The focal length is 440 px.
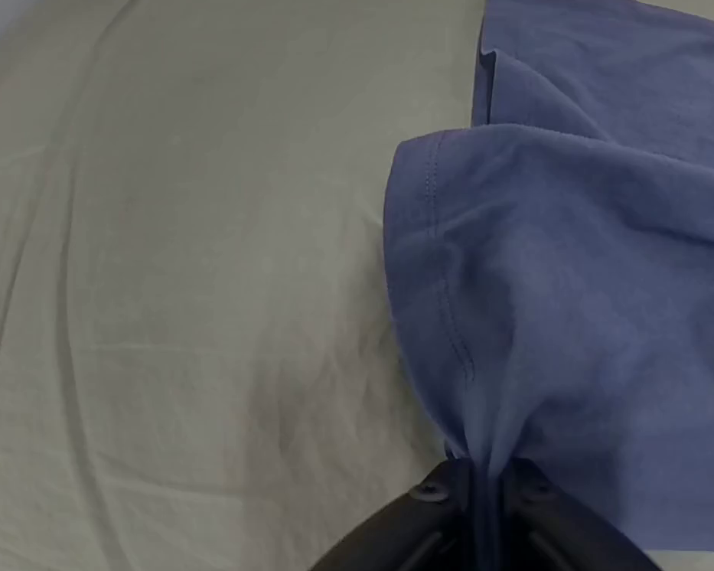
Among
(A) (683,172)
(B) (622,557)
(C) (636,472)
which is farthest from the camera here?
(A) (683,172)

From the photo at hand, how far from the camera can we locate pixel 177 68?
266 mm

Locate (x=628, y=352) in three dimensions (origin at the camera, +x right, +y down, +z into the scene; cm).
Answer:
(9.2, 2.4, 12.7)

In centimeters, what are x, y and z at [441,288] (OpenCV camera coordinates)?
(2.9, 0.1, 14.8)

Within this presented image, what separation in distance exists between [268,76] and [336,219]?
122mm

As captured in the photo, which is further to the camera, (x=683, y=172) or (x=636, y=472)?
(x=683, y=172)

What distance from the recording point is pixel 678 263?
0.460ft

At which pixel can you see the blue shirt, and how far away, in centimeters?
[703, 288], 13.4 centimeters

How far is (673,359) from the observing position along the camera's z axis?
0.125 metres

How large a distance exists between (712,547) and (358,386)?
13.8 cm

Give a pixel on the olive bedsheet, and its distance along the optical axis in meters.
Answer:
[147,283], 0.181 meters

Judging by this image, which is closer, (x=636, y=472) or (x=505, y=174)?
(x=636, y=472)

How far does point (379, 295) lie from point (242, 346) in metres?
0.054

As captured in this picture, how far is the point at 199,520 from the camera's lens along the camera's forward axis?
0.132 m

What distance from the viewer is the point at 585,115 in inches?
6.94

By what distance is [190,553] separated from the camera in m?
0.127

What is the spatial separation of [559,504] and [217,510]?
11.0 centimetres

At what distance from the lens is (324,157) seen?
0.640ft

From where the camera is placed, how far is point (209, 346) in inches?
6.34
